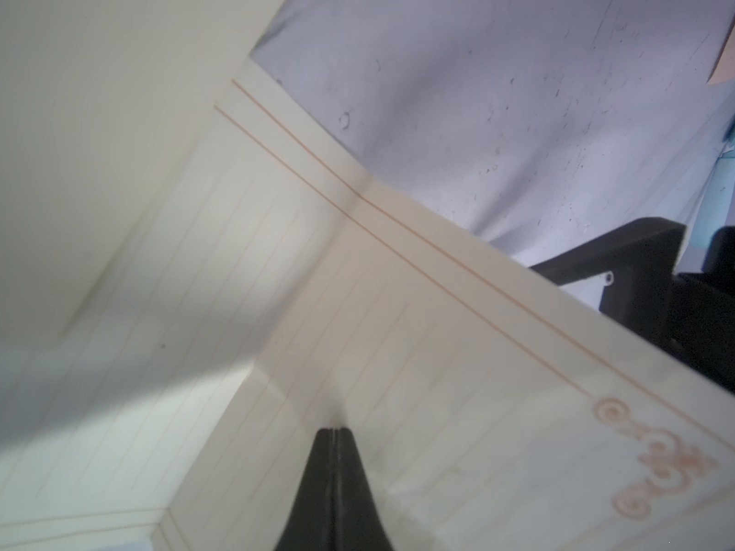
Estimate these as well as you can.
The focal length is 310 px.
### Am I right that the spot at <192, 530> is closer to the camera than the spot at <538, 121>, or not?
yep

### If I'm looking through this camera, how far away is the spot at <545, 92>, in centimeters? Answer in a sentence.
I'd estimate 15 centimeters.

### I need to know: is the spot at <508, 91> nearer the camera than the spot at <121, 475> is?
nope

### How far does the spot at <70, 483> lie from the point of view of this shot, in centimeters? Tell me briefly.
About 8 centimeters from the camera.

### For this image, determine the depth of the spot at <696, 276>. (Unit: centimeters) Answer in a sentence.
The camera is 14 centimeters from the spot at <696, 276>.

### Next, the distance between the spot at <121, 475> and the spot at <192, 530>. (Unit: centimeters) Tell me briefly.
Roughly 3 centimeters in a straight line.

